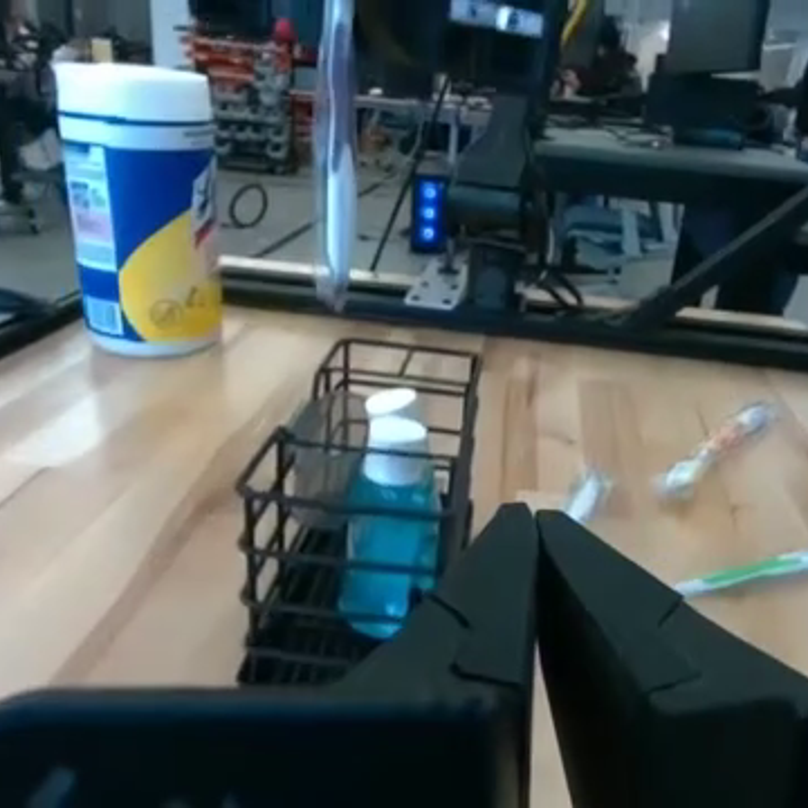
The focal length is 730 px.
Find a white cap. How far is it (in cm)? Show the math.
Position in the image: (398, 434)
Endpoints: (391, 486), (399, 419)
Apparent size = √((399 - 391)² + (486 - 419)²) = 67 px
Physical size ≈ 2.7 cm
Depth = focal length · physical size / apparent size = 730 · 2.7 / 67 = 29.4 cm
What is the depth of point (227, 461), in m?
0.46
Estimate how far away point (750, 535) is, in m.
0.43
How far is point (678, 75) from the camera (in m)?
1.16
